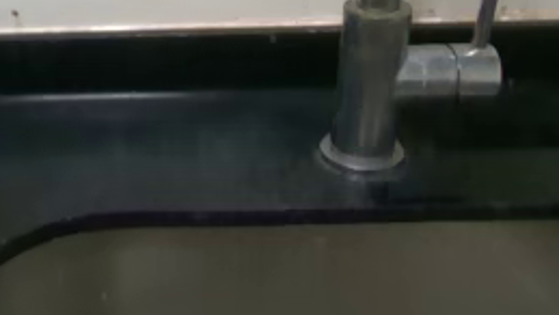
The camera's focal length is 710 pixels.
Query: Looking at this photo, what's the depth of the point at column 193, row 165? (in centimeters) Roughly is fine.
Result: roughly 42 cm
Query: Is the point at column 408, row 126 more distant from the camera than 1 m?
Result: no
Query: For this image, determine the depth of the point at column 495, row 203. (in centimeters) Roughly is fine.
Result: roughly 40 cm
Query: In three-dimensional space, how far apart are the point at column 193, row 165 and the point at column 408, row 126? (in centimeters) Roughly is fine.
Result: roughly 14 cm
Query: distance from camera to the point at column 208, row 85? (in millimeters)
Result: roughly 490 mm
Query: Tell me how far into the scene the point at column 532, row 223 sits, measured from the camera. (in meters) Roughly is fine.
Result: roughly 0.40 m
